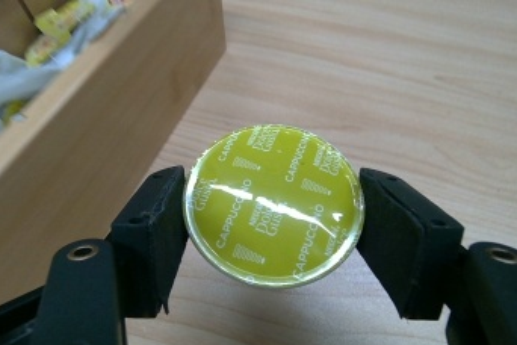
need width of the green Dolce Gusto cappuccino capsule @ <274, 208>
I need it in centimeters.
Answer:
My estimate is 4.5cm.
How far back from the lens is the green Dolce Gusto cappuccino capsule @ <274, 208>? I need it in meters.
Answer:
That's 0.081m.
